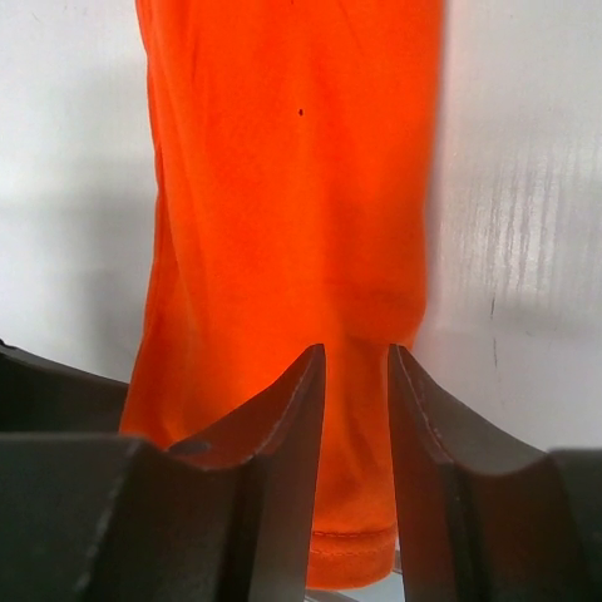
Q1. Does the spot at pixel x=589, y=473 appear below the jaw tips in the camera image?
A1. Yes

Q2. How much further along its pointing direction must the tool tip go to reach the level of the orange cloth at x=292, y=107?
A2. 8.6 cm

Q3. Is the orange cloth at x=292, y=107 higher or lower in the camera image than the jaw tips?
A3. Higher

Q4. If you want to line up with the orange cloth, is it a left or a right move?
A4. Left

